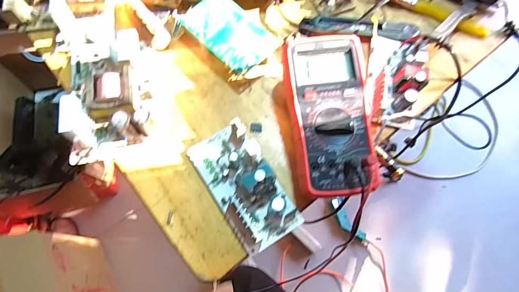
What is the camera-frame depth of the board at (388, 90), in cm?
42.6
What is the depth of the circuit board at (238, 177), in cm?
37.2
